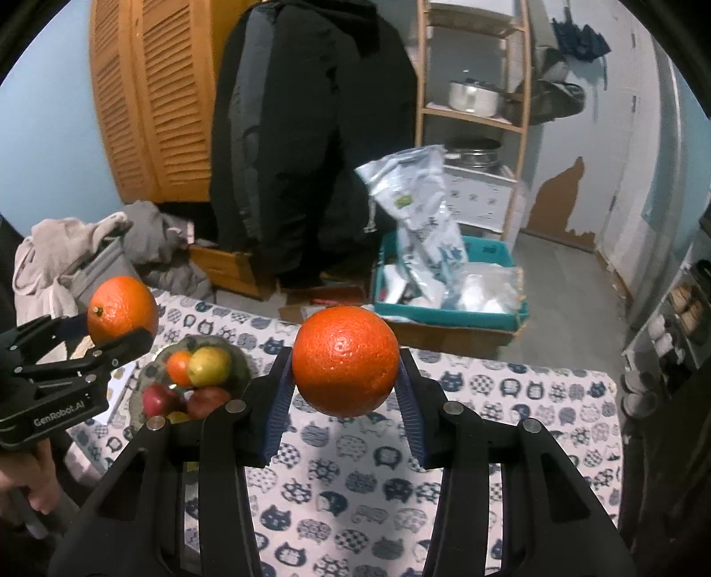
> Okay, the spot at (298,204) versus the bowl at (240,362): which one's closer to the camera?
A) the spot at (298,204)
B) the bowl at (240,362)
B
> Can you measure the bowl at (240,362) to the spot at (186,321)?
A) 5.0 centimetres
B) 39.6 centimetres
C) 19.9 centimetres
D) 10.0 centimetres
C
> What's the distance from my viewpoint to the spot at (148,128)?
A) 64.0 centimetres
B) 132.4 centimetres
A
> distance from camera to the spot at (177,332)?
A) 69.4 centimetres
B) 48.5 centimetres
B
> So how far is the spot at (165,156) from the spot at (205,330)?
A) 36.0 centimetres
B) 66.8 centimetres
C) 124.0 centimetres
B
> So is the spot at (138,126) further from the camera than 30 centimetres, would you say?
A) No
B) Yes
B
